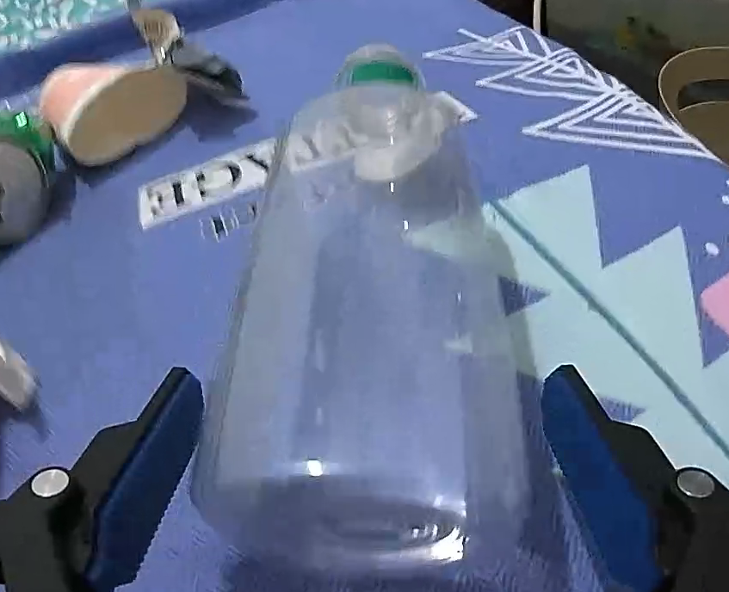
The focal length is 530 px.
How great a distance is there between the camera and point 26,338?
0.163m

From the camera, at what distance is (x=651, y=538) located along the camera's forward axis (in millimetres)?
65

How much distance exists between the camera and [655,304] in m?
0.141

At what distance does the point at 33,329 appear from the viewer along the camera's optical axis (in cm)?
16.6

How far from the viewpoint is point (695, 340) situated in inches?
5.14

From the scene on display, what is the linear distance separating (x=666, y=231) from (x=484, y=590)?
0.129m

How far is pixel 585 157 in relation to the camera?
0.632 feet

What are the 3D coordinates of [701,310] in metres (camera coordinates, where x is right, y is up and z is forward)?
(0.101, -0.007, 0.136)

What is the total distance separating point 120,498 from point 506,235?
13.9 cm

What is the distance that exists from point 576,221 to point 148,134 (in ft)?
0.684

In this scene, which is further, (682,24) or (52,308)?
(682,24)

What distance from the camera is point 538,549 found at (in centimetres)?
10.3

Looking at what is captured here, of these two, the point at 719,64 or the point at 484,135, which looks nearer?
the point at 484,135

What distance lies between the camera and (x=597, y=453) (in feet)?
0.281

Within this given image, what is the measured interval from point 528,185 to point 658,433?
0.105 meters

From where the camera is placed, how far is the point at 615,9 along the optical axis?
456 mm

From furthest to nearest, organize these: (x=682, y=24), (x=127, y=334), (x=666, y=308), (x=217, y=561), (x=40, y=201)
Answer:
(x=682, y=24) → (x=40, y=201) → (x=127, y=334) → (x=666, y=308) → (x=217, y=561)

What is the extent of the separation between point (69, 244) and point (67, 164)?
0.078 meters

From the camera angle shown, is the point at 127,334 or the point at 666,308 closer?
the point at 666,308

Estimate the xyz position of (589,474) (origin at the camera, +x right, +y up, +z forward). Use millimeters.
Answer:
(40, -33, 87)

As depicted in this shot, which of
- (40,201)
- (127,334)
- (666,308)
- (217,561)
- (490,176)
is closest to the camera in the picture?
(217,561)

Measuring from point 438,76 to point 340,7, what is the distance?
0.581ft

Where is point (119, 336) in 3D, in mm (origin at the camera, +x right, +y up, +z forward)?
(-80, -14, 160)
